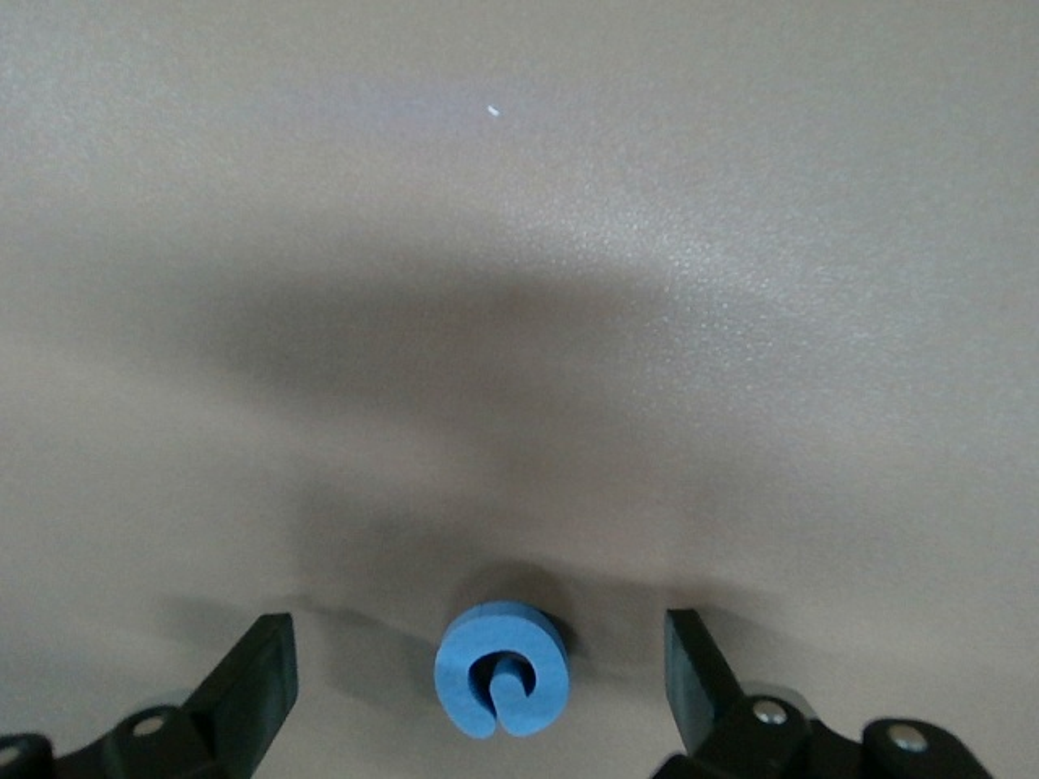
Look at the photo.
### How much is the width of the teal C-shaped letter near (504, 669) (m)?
Probably around 0.029 m.

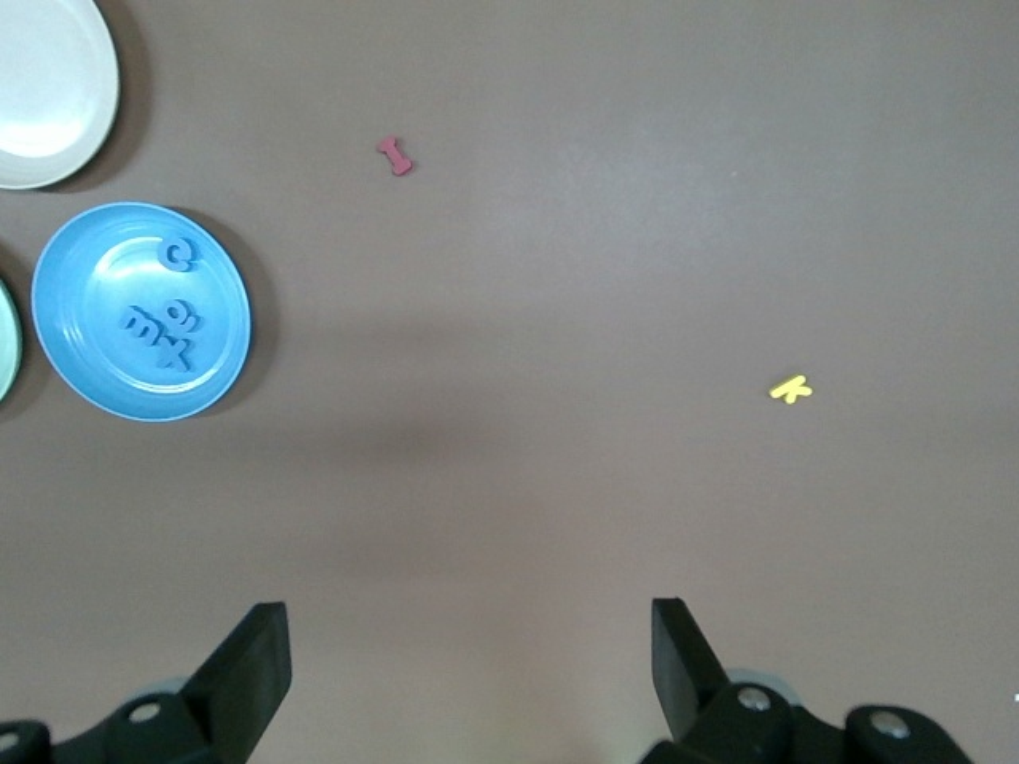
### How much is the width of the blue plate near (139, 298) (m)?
Probably around 0.194 m.

